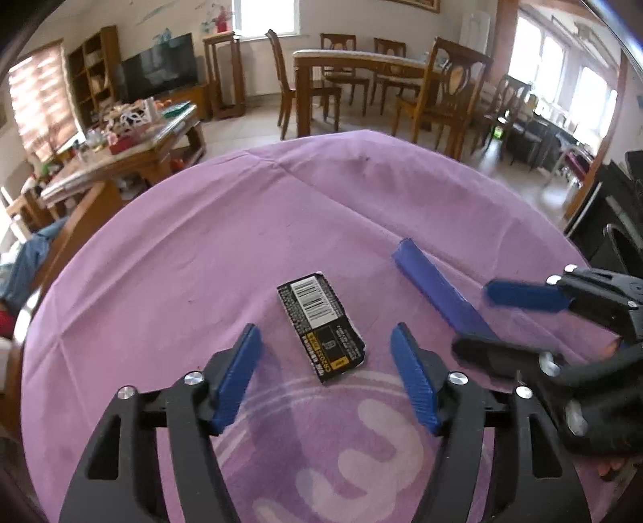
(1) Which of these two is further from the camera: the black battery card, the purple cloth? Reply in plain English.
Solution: The more distant is the purple cloth.
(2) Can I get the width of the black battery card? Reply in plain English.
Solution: Close to 2.8 centimetres.
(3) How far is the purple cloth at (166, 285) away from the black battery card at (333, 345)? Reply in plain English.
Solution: Roughly 12.2 centimetres.
